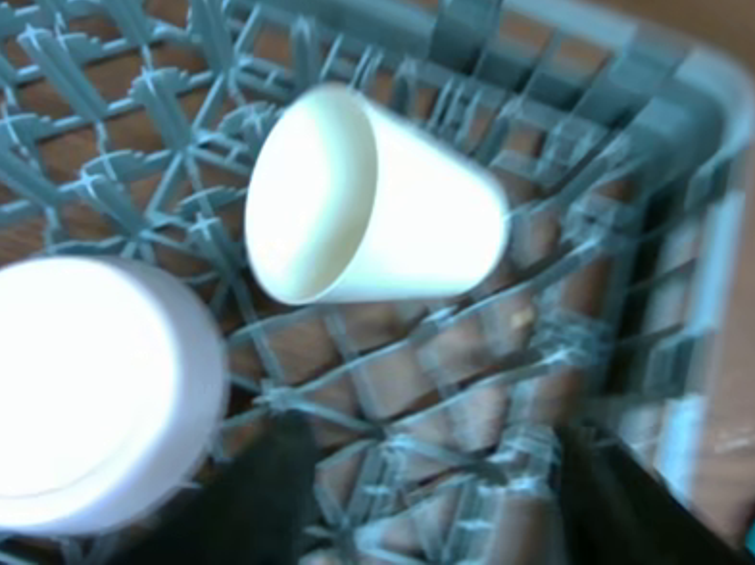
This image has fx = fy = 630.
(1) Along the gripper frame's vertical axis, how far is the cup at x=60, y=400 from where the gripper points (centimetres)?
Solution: down 8.8
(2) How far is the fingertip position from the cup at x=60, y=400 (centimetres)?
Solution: 19.6
